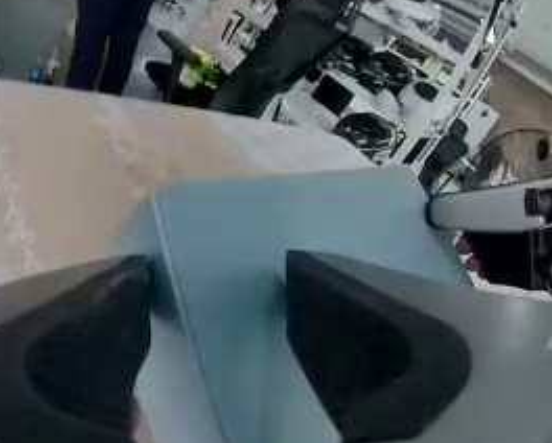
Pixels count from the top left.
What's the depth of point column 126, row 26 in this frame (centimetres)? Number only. 102.9
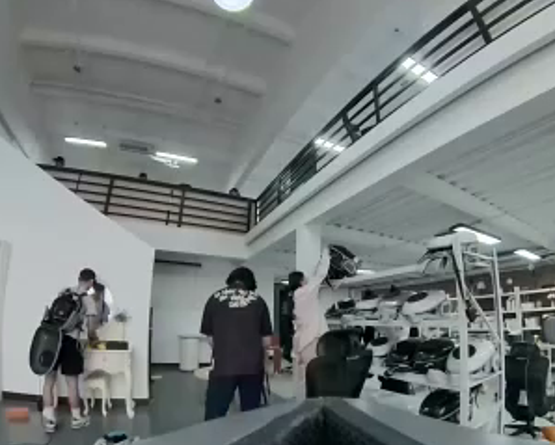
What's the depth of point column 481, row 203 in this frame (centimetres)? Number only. 303.9
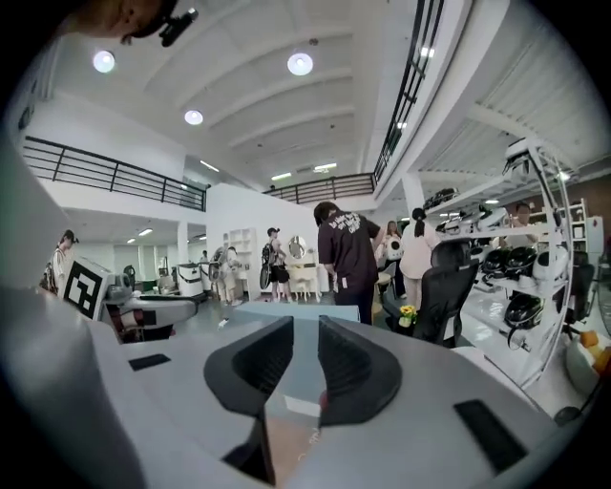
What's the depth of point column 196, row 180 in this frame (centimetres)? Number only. 576.9
